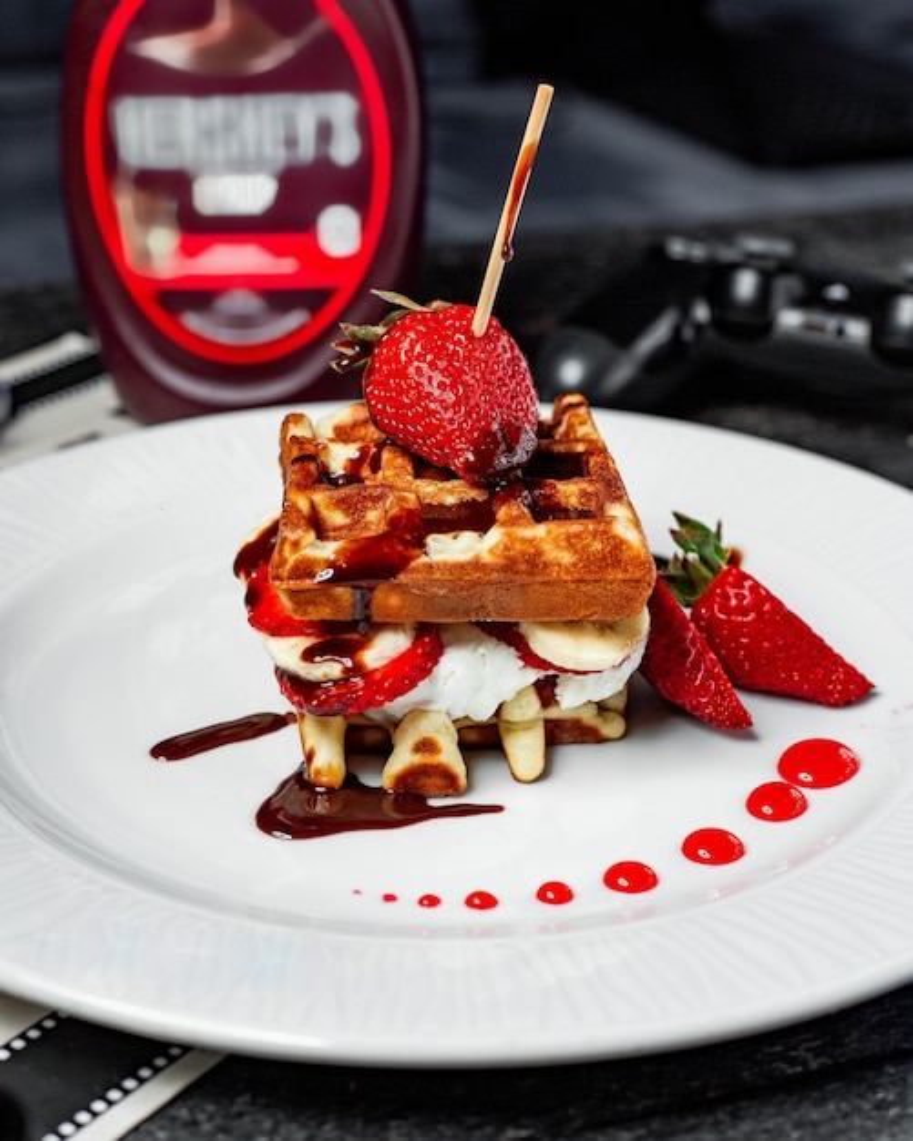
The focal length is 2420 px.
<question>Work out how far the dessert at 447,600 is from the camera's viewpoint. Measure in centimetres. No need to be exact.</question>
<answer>Close to 57 cm.</answer>
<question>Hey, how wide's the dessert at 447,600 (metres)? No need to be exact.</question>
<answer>Around 0.10 m, I'd say.</answer>
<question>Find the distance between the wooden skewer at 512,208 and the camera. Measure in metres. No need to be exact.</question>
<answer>That's 0.58 m.</answer>
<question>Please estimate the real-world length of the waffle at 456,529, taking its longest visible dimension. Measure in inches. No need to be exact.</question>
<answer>About 3 in.</answer>
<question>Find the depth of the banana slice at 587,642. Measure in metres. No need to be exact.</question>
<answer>The camera is 0.58 m from the banana slice at 587,642.</answer>
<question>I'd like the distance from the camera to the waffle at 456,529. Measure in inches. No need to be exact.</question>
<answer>I'd estimate 23 in.</answer>
